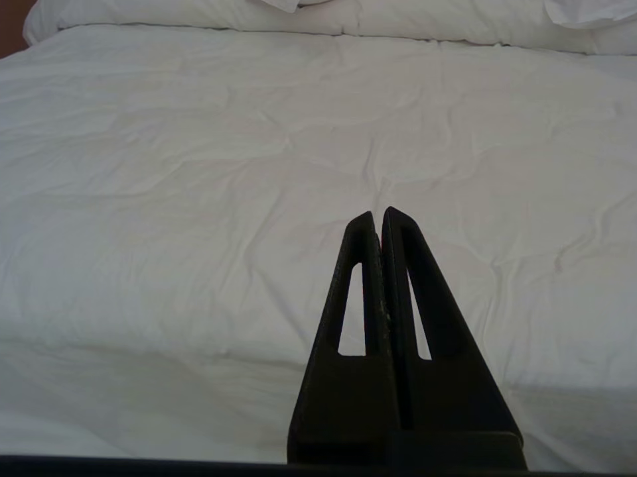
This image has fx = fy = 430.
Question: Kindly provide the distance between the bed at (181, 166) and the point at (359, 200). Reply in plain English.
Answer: The actual distance between the bed at (181, 166) and the point at (359, 200) is close to 25.9 centimeters.

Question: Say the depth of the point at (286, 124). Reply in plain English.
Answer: The range from the camera to the point at (286, 124) is 73.5 centimeters.

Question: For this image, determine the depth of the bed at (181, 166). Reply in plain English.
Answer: The bed at (181, 166) appears at a camera distance of 62.6 centimeters.

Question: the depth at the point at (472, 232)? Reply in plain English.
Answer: From where the picture was taken, the point at (472, 232) is about 52.8 centimeters away.

